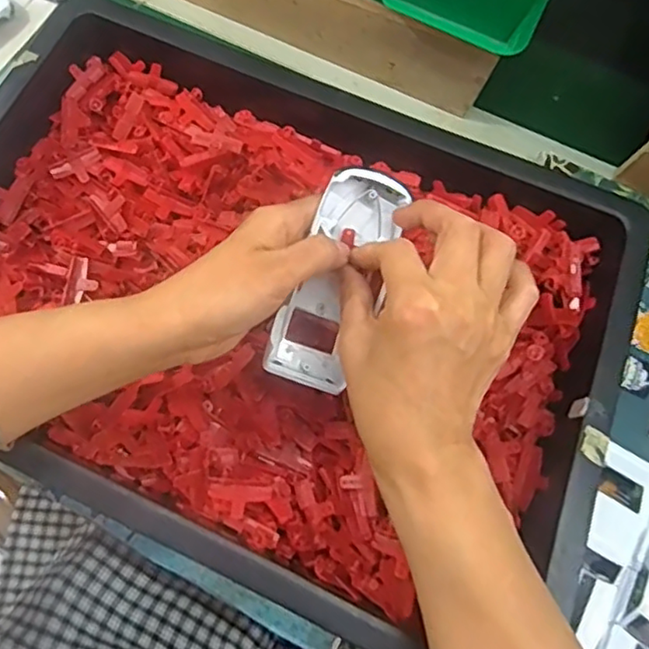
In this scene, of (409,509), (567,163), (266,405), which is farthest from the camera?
(567,163)

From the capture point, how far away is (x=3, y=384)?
30.8cm

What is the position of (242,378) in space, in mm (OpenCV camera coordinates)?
(-56, 34, 426)

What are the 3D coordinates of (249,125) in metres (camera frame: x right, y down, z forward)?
(-0.059, -0.157, 0.472)

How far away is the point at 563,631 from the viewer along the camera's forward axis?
314mm

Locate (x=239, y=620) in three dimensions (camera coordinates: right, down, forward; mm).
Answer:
(-69, 225, 523)

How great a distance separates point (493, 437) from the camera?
0.42 meters

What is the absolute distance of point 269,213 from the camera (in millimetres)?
350

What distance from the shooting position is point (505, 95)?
1.867ft

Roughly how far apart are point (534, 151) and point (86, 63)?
381mm

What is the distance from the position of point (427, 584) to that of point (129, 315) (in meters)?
0.19

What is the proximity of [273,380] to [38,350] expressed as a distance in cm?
16.6

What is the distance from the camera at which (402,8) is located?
0.46 meters

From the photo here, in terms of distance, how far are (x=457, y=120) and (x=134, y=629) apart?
1.575 feet

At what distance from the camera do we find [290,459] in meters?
0.42

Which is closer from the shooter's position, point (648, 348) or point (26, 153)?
point (26, 153)

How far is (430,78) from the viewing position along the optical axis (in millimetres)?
523

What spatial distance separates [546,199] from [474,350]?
0.603 feet

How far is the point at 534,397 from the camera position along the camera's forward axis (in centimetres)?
42.9

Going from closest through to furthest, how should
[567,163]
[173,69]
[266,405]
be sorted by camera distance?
[266,405]
[173,69]
[567,163]

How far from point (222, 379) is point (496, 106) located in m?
0.35

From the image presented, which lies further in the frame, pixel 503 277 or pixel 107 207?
pixel 107 207

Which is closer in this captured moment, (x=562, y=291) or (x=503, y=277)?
(x=503, y=277)
